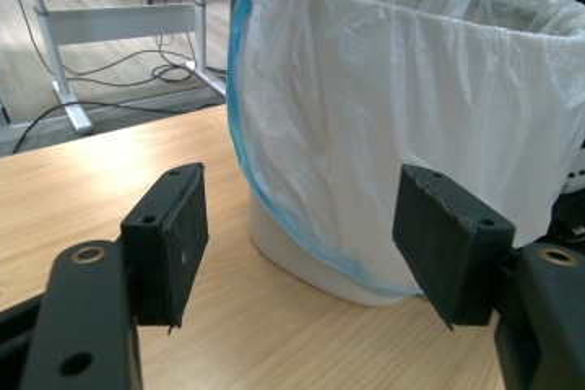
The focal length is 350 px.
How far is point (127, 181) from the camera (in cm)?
40.9
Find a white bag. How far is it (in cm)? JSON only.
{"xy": [423, 122], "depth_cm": 18.0}
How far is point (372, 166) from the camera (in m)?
0.20
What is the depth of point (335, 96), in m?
0.19
